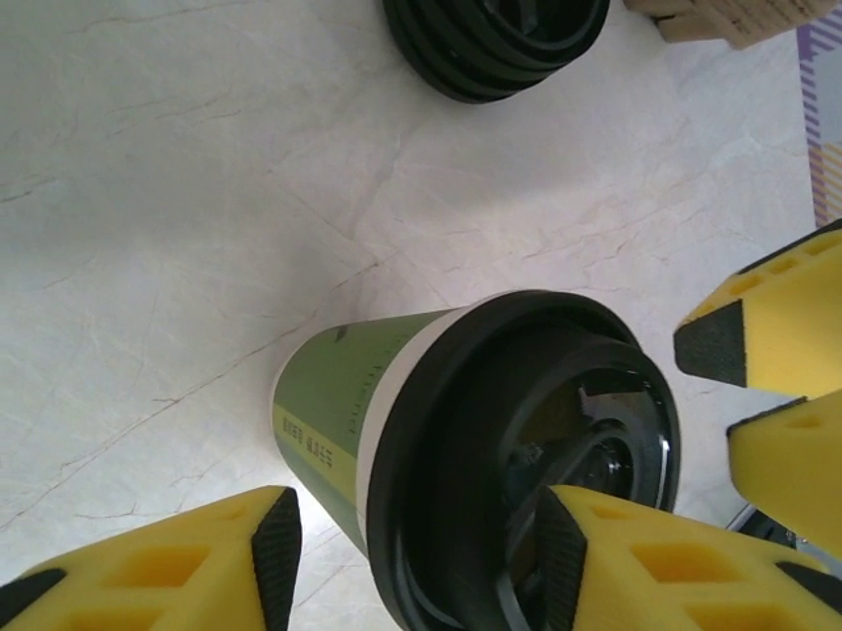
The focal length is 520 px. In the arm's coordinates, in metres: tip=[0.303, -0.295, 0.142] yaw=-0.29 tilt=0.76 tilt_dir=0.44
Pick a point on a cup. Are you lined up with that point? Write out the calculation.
Cup: at (330, 421)
Spot straight below the gripper: (401, 504)
Error right in the image ~ 0.006 m, ignoring height (the point only appears left of the landing spot because of the viewpoint)
Error up in the image ~ 0.009 m
Image right, in the arm's axes = (cos(yaw), sin(yaw)) = (cos(-0.29), sin(-0.29)) = (0.958, -0.286)
Image up, in the arm's axes = (-sin(yaw), cos(yaw)) = (0.286, 0.958)
Move = error right * image right + error up * image up = 0.006 * (0.958, -0.286) + 0.009 * (0.286, 0.958) = (0.008, 0.007) m
New position = tip + move = (0.303, -0.295) + (0.008, 0.007) = (0.311, -0.288) m
Length of the move = sqrt(0.008**2 + 0.007**2) = 0.011 m
Lined up (within 0.02 m)? 0.011 < 0.02, so yes
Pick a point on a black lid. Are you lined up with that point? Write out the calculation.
Black lid: at (500, 435)
Spot straight below the gripper: (401, 504)
Error right in the image ~ 0.012 m
Error up in the image ~ 0.014 m
Image right, in the arm's axes = (cos(yaw), sin(yaw)) = (cos(-0.29), sin(-0.29)) = (0.958, -0.286)
Image up, in the arm's axes = (-sin(yaw), cos(yaw)) = (0.286, 0.958)
Move = error right * image right + error up * image up = 0.012 * (0.958, -0.286) + 0.014 * (0.286, 0.958) = (0.015, 0.010) m
New position = tip + move = (0.303, -0.295) + (0.015, 0.010) = (0.318, -0.285) m
Length of the move = sqrt(0.015**2 + 0.010**2) = 0.018 m
Lined up (within 0.02 m)? 0.018 < 0.02, so yes
